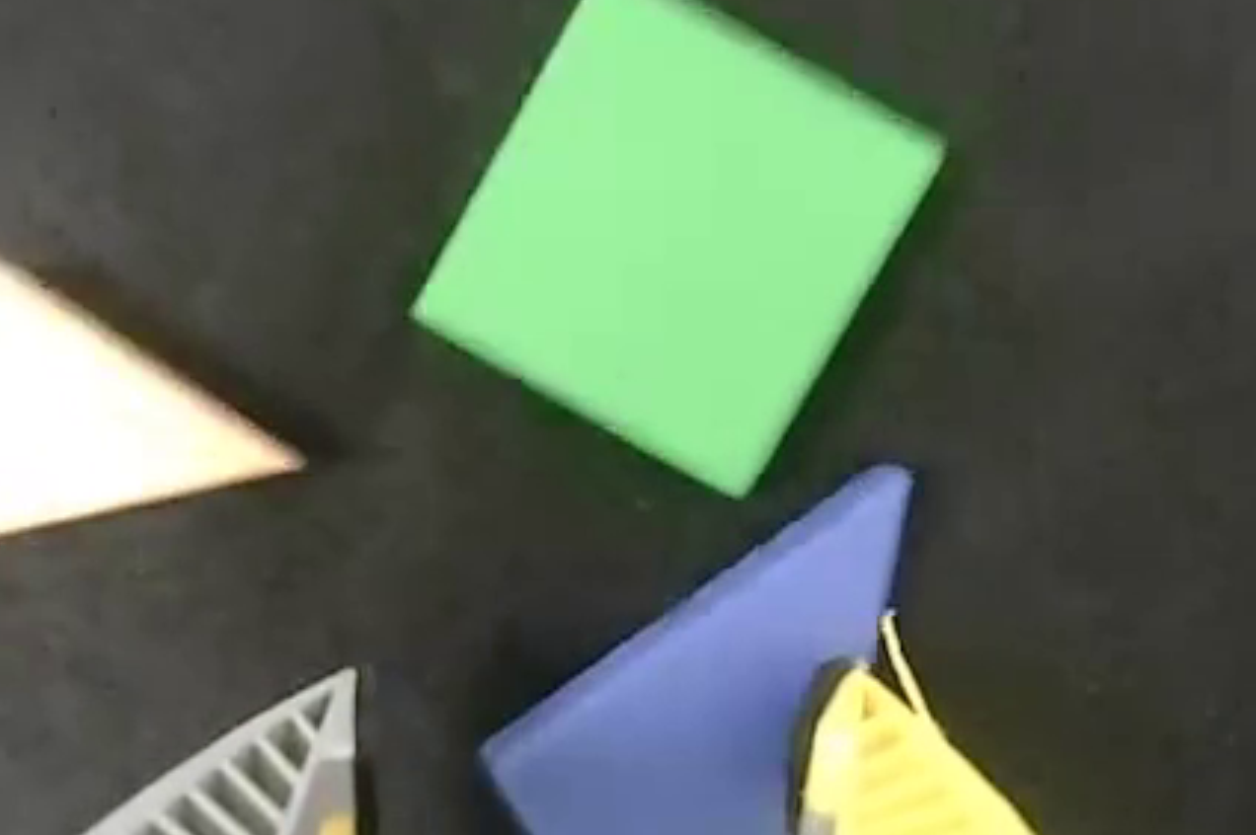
To grasp the green square at <688, 211>, the gripper must open about three centimetres.
